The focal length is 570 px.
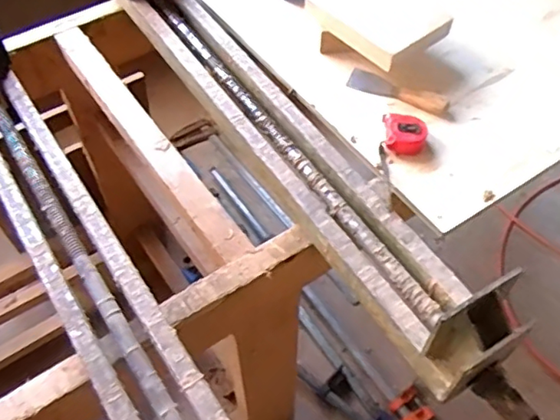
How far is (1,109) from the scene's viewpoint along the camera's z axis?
3.123ft

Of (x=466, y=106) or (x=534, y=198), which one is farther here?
(x=534, y=198)

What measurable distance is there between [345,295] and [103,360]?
1.050m

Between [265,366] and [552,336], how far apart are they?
2.773 feet

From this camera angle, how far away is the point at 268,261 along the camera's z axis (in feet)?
2.541

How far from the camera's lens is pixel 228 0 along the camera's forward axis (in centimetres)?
110.0

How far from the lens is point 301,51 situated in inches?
39.47

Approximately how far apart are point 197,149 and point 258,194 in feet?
0.985

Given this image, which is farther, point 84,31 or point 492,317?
point 84,31

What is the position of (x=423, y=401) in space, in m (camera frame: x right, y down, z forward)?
(0.349, 0.466, 1.398)

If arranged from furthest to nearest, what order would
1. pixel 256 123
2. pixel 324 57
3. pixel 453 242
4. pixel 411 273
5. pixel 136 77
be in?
1. pixel 453 242
2. pixel 136 77
3. pixel 324 57
4. pixel 256 123
5. pixel 411 273

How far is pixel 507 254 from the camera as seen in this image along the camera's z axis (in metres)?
1.653

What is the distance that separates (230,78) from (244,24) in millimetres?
165

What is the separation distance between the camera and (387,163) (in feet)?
2.766

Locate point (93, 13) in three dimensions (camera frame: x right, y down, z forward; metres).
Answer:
(-0.382, -0.402, 1.172)

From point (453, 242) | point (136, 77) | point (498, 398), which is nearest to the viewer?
point (498, 398)

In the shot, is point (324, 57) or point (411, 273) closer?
point (411, 273)

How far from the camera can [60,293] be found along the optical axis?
70.8 cm

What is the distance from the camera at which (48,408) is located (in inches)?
26.69

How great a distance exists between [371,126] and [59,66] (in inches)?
27.31

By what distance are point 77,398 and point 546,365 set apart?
114.9 centimetres

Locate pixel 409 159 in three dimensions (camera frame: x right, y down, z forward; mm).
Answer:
(191, -75, 847)

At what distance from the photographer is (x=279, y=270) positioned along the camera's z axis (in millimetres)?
787
